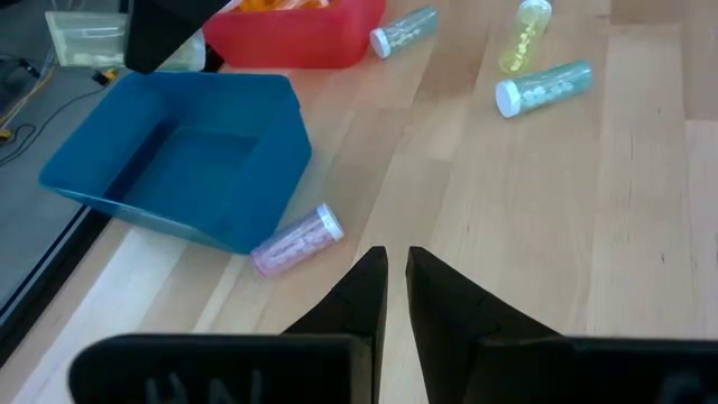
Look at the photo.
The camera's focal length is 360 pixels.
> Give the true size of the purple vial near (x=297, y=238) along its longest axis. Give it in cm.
close to 6.4 centimeters
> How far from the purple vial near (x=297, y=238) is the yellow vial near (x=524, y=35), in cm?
Close to 26.6 centimeters.
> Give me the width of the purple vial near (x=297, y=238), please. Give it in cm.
The purple vial near (x=297, y=238): about 2.4 centimeters.
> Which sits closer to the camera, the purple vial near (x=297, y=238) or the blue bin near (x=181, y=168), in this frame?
It's the purple vial.
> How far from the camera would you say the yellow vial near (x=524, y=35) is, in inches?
Its depth is about 12.6 inches.
